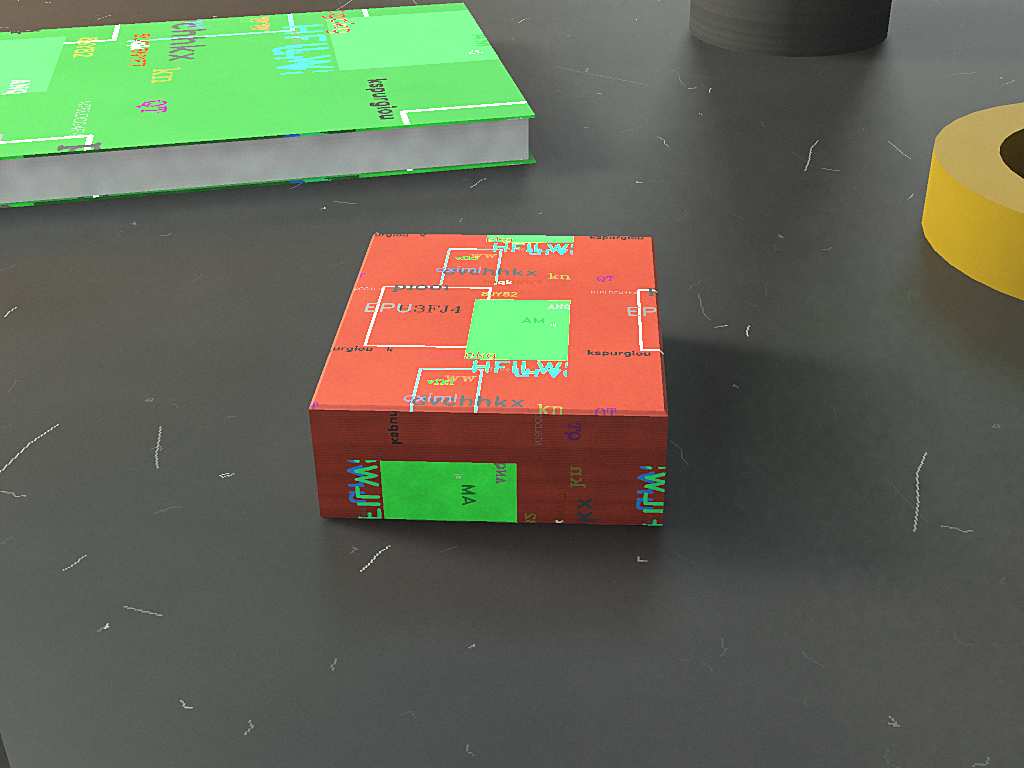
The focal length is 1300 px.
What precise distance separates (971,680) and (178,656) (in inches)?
5.59

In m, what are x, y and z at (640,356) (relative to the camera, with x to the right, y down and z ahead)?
(0.027, -0.006, 0.273)

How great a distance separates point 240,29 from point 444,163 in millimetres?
146

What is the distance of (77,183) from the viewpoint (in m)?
0.422

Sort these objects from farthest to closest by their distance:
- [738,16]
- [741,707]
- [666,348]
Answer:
[738,16], [666,348], [741,707]

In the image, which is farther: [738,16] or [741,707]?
[738,16]

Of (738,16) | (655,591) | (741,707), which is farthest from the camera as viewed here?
(738,16)

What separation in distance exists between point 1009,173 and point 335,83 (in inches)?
9.23

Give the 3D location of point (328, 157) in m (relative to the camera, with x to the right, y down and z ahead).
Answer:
(-0.061, -0.076, 0.433)

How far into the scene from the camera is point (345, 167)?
0.436 meters

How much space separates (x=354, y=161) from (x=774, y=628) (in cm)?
25.0

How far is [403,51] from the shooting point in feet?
1.654

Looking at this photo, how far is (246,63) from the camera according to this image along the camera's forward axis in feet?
1.620

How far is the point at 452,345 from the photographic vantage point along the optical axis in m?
0.278

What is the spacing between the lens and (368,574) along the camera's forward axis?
0.256 m

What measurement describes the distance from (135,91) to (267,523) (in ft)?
0.824

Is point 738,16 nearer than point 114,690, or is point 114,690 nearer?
point 114,690

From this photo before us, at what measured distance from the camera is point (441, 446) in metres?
0.261

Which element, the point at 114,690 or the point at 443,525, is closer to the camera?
the point at 114,690

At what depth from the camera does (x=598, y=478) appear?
262 mm

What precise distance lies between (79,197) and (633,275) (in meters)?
0.209

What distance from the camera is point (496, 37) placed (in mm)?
580

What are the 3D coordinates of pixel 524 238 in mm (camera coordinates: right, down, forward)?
(3, -36, 325)
